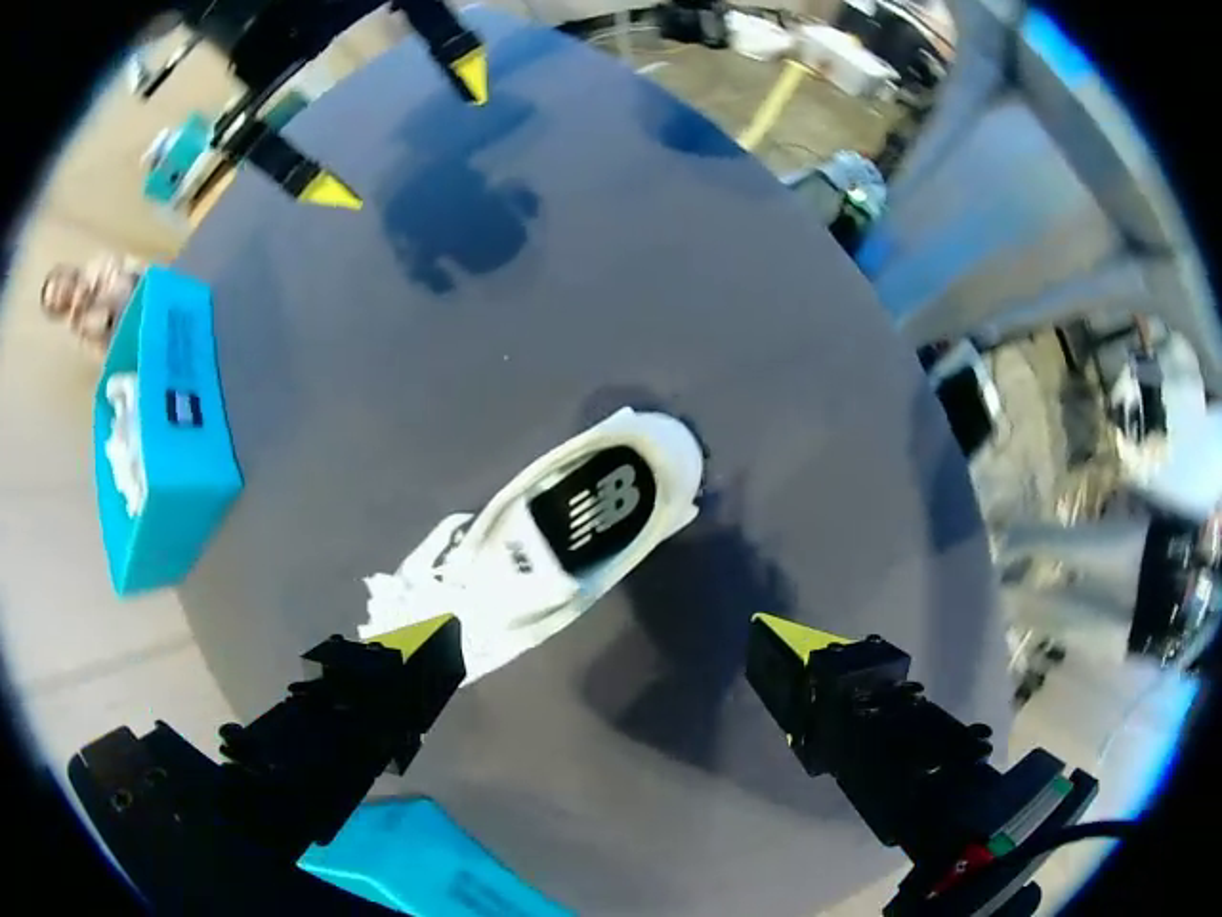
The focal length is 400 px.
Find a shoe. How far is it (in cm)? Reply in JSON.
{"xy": [520, 568], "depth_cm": 19.5}
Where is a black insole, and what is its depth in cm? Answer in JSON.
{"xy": [596, 511], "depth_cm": 25.4}
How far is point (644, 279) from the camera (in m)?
0.296
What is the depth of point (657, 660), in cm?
28.8
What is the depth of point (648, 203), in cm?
29.7
